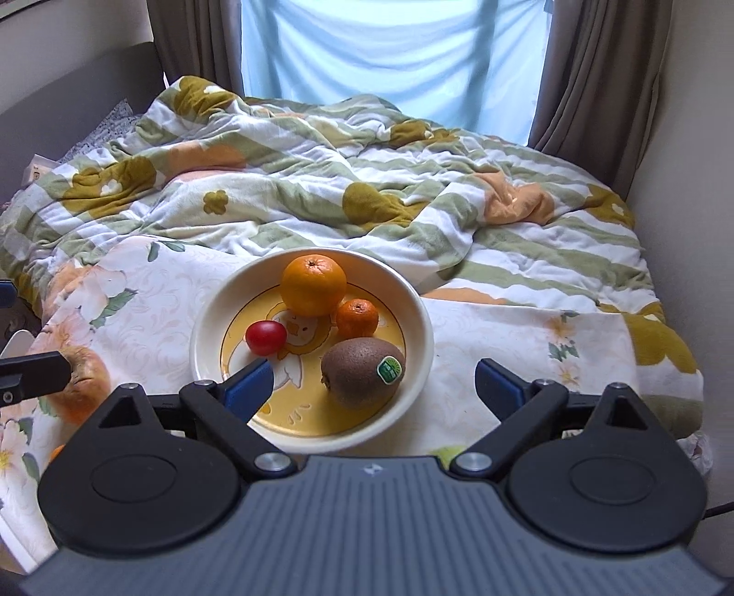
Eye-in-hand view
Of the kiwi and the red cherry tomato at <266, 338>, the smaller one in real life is the red cherry tomato.
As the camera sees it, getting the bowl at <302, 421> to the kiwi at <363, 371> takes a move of 1.8 inches right, 1.7 inches up and 0.3 inches back.
